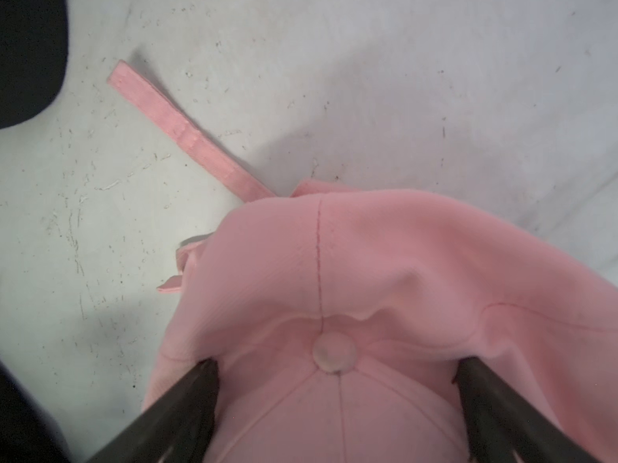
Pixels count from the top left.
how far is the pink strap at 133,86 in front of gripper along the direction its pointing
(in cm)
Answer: About 12.7 cm along the axis.
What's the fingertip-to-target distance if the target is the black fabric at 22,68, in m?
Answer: Distance is 0.267 m.
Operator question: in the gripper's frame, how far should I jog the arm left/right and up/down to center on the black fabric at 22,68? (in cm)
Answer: The gripper should go 21.1 cm to the left and 9.4 cm up.
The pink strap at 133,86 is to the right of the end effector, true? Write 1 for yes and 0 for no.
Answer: 0
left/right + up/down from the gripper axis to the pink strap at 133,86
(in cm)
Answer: In the gripper's frame, pointing the fingers straight at the pink strap at 133,86 calls for a shift of 13.3 cm to the left and 8.4 cm up.
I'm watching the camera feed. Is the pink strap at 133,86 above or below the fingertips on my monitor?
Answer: The pink strap at 133,86 appears above the fingertips in the shot.
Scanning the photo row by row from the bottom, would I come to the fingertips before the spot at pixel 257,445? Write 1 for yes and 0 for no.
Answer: 0.
